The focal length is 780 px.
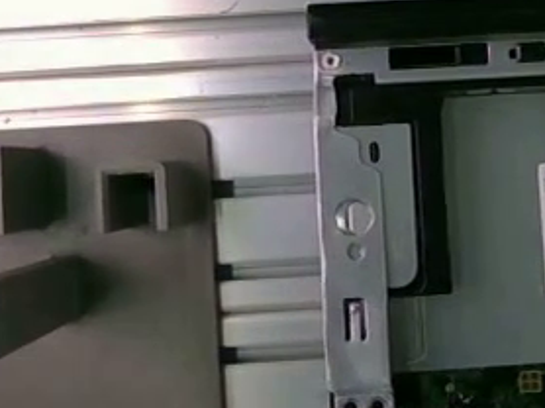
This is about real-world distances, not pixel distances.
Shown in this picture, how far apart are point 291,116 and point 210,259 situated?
78 mm

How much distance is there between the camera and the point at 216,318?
1.255 feet

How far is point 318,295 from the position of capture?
37.9 centimetres

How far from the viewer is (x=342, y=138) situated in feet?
0.664

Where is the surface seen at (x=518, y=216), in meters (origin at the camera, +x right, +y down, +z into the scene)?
(0.068, 0.004, 0.210)

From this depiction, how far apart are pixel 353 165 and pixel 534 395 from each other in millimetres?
200

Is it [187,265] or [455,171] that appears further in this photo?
[187,265]

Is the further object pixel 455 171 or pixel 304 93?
pixel 304 93

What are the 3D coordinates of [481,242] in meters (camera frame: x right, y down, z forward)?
(0.058, 0.011, 0.212)

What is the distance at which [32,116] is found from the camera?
39.6 centimetres

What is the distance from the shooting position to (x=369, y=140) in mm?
202

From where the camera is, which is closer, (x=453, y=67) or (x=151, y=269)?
(x=453, y=67)

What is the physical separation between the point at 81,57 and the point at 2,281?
0.404 feet

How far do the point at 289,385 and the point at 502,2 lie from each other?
0.781 ft

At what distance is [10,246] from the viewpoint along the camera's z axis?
1.287 ft

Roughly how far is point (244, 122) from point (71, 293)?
4.39 inches

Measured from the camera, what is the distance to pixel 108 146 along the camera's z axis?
385mm

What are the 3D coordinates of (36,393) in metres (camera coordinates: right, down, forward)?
(-0.109, 0.088, 0.394)

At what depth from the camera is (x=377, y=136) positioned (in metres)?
0.202

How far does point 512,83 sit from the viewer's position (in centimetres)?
20.5

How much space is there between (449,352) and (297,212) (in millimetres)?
172
